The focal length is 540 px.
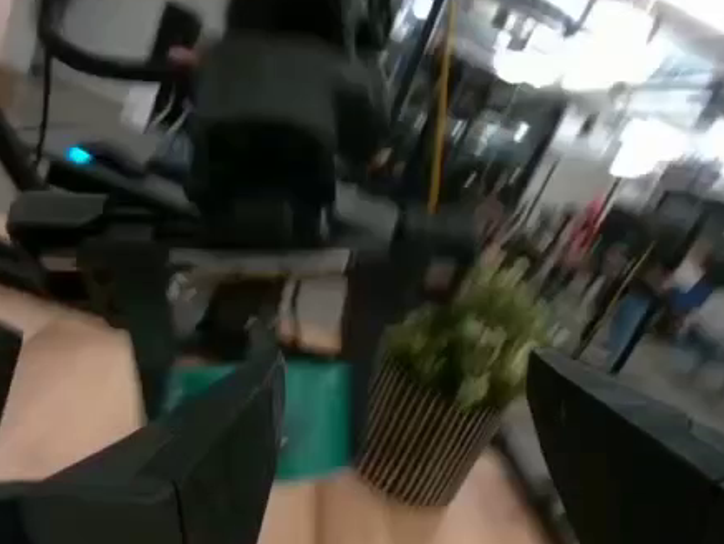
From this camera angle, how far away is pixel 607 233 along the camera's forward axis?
4209 millimetres

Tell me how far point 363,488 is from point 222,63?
403 mm

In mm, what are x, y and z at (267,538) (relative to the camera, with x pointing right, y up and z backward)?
(-67, -190, -380)

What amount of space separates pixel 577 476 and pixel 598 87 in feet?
15.174

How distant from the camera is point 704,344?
4055 mm

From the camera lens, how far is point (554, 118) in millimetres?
4248

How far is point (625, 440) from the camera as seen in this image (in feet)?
0.246

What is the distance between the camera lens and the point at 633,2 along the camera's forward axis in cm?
393.4

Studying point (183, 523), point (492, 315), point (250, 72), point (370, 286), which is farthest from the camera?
point (492, 315)

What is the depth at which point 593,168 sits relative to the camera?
4.197 m

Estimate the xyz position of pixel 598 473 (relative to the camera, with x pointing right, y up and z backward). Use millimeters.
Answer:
(36, -31, -82)

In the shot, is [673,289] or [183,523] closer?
[183,523]

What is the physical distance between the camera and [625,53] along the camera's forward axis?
3999 mm

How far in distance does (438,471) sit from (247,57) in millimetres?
396

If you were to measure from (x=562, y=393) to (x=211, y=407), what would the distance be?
0.192 feet

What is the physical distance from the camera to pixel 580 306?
4.321 meters

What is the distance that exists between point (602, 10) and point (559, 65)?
0.466 m

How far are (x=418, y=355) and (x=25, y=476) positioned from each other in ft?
0.957

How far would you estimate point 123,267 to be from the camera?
19.2 cm

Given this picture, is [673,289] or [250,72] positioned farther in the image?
[673,289]

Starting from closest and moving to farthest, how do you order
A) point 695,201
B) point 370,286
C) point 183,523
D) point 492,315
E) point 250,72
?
point 183,523
point 250,72
point 370,286
point 492,315
point 695,201

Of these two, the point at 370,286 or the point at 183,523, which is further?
the point at 370,286

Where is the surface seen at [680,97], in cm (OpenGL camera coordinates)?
(233.8, 128.5, -393.0)
